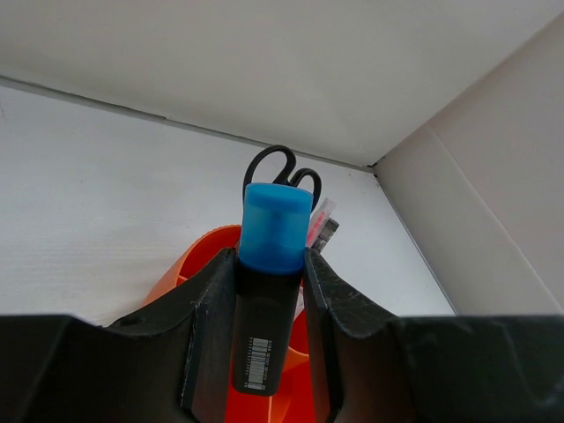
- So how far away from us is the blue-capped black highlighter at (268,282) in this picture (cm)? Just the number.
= 12.2
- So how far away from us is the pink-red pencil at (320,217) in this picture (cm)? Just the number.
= 21.7
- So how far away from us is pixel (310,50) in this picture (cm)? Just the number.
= 43.4
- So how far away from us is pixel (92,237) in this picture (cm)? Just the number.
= 27.4
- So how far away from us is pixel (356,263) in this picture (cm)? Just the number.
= 51.5
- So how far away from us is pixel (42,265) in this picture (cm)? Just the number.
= 23.9
